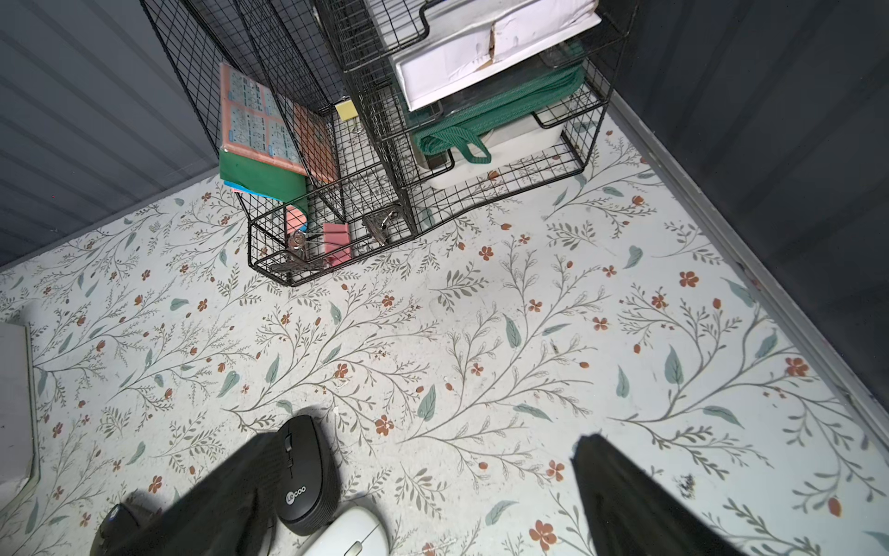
Prompt: A crop window starts centred on the image; to move it farther from the black mouse at 307,499, should it slide left or right?
Response: right

Prompt: If the right side of the image is trimmed away right up to the gripper, is the black mouse at 307,499 removed?
Response: no

